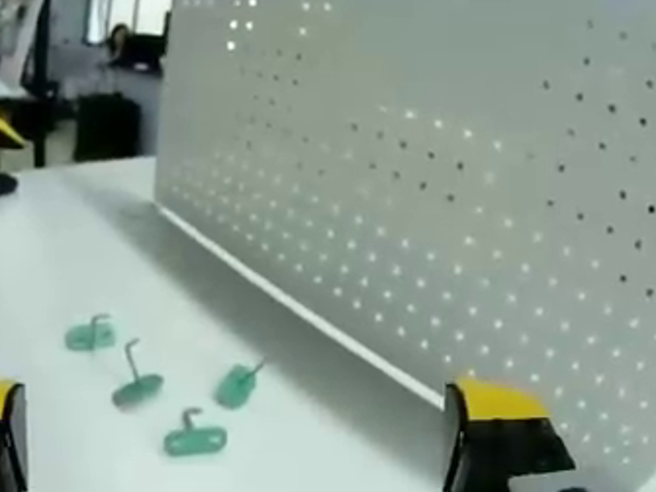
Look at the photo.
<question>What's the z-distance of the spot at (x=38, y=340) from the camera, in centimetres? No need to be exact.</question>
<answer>The camera sees the spot at (x=38, y=340) at a depth of 29 cm.</answer>
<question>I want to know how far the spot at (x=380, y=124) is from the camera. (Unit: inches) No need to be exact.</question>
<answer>The camera is separated from the spot at (x=380, y=124) by 13 in.</answer>
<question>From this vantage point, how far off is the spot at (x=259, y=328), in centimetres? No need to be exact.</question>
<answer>The camera sees the spot at (x=259, y=328) at a depth of 41 cm.</answer>
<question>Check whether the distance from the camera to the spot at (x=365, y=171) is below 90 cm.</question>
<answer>Yes</answer>
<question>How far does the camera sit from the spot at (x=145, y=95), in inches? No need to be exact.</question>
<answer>The camera sees the spot at (x=145, y=95) at a depth of 93 in.</answer>
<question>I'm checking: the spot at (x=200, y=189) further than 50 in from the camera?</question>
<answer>No</answer>
